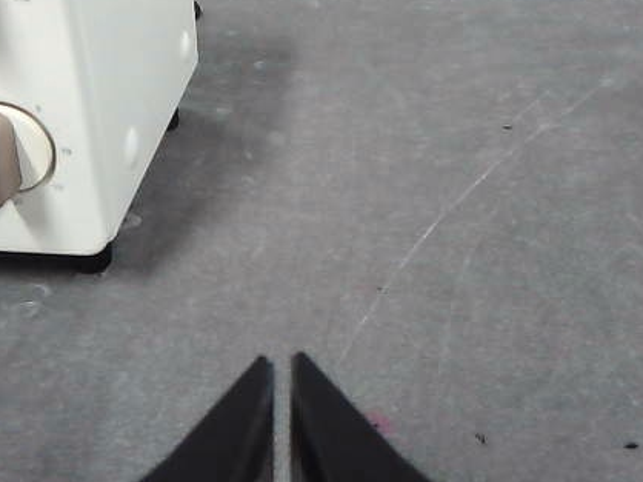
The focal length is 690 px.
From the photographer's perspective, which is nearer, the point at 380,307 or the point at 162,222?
the point at 380,307

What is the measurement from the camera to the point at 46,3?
222 mm

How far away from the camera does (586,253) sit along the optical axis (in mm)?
346

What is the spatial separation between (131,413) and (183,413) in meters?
0.019

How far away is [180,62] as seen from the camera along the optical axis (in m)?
0.391

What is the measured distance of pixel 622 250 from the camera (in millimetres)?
350

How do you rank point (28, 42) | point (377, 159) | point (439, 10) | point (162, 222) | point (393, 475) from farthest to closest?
point (439, 10)
point (377, 159)
point (162, 222)
point (28, 42)
point (393, 475)

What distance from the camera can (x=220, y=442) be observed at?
0.089 meters

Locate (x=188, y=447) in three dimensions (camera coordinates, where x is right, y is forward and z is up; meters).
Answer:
(-0.017, 0.088, -0.026)

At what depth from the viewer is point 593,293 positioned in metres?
0.323

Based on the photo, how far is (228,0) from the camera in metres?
0.645

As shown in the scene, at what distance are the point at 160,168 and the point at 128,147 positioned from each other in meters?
0.096

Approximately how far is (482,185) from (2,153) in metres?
0.255

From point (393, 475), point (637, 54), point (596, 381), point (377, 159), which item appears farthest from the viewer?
point (637, 54)

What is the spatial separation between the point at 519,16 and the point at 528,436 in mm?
469

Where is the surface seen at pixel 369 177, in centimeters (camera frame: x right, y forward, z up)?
(2.8, 39.6, 3.6)

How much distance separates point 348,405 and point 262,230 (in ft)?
0.836

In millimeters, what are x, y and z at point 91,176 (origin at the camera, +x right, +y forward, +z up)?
(-89, 263, 25)

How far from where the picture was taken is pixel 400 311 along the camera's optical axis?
12.07 inches

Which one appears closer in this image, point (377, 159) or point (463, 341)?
point (463, 341)

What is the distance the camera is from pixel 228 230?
350mm

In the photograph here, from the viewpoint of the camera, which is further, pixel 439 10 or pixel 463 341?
pixel 439 10
